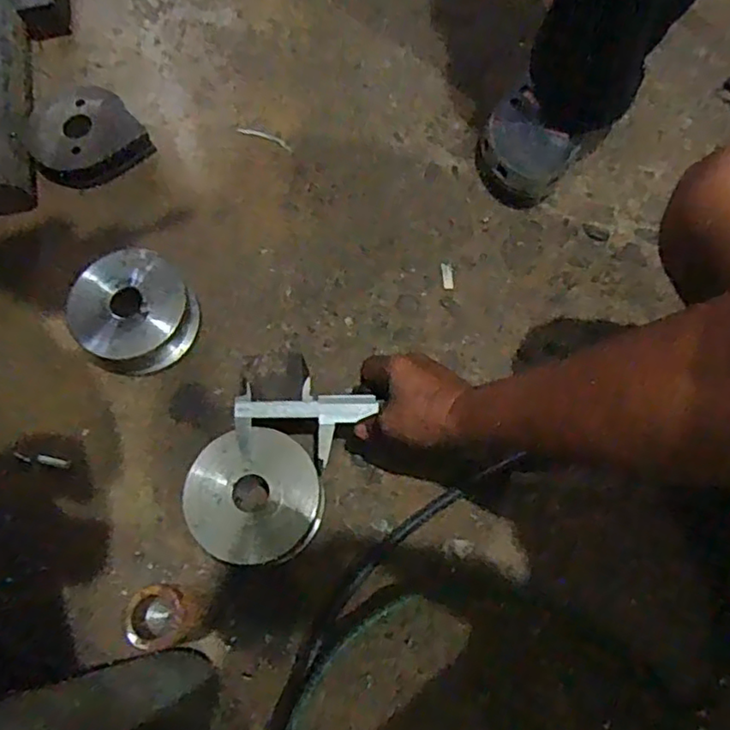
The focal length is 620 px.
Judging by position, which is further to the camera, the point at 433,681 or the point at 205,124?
the point at 205,124

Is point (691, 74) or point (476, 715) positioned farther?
point (691, 74)

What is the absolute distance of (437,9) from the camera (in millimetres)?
881

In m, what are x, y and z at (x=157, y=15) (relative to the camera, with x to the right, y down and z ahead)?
(-0.309, -0.519, 0.923)

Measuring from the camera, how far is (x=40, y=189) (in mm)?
799

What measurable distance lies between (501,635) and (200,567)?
0.991ft

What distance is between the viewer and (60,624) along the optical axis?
0.600 meters

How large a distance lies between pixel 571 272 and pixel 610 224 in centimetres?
8.1

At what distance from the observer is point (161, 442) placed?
667 mm

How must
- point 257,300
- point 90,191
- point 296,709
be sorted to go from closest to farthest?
1. point 296,709
2. point 257,300
3. point 90,191

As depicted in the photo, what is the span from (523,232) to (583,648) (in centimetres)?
46.1

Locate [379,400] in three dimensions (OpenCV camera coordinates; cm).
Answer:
(1.3, 3.4, 58.8)

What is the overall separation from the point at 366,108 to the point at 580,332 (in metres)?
0.410

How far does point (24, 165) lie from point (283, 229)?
13.44 inches

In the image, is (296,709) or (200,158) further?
(200,158)

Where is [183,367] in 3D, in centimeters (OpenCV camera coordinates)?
(-20.3, 0.2, 69.7)

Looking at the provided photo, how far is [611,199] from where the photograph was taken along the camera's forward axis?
761 mm

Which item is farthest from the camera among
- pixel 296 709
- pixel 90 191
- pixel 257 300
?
pixel 90 191

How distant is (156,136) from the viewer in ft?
2.690

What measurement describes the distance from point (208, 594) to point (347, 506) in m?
0.157

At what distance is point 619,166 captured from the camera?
771 millimetres

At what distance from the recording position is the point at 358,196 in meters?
0.772

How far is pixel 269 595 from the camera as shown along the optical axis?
23.92 inches
